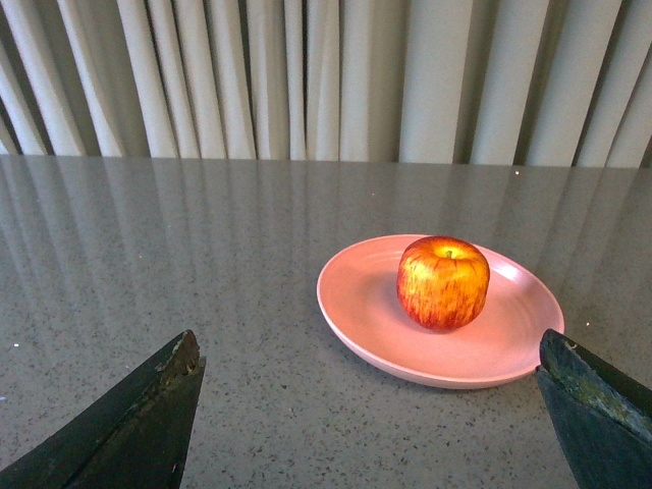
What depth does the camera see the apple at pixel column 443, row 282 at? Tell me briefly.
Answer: 290 mm.
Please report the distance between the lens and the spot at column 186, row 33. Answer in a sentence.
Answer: It's 614 mm away.
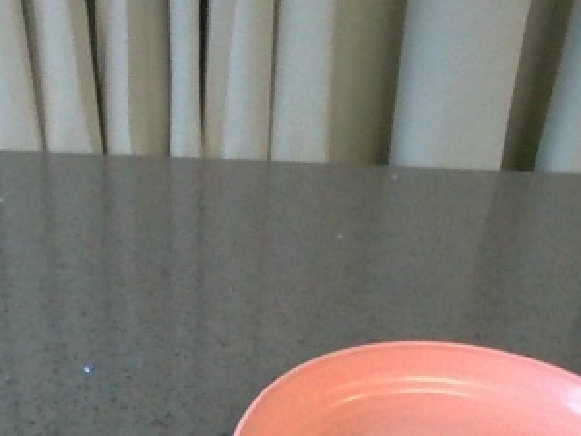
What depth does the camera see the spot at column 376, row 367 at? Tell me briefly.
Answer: 375 mm.
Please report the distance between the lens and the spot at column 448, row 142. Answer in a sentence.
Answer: It's 700 mm away.
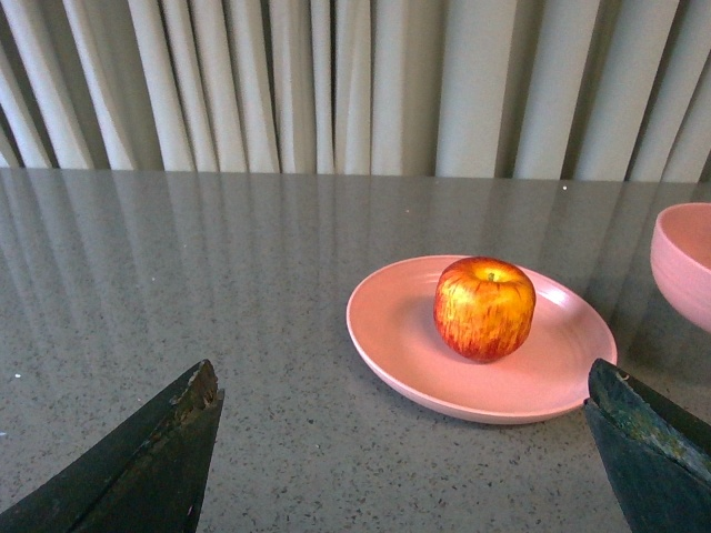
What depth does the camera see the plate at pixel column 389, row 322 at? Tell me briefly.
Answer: 360 mm.
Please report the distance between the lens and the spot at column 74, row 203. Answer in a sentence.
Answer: It's 607 mm away.
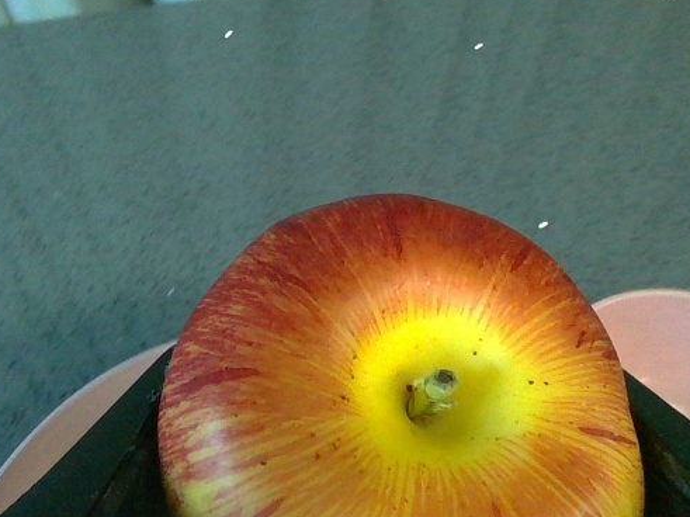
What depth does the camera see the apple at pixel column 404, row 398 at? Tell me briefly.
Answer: 74 mm.
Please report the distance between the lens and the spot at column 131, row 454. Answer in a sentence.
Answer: It's 69 mm away.
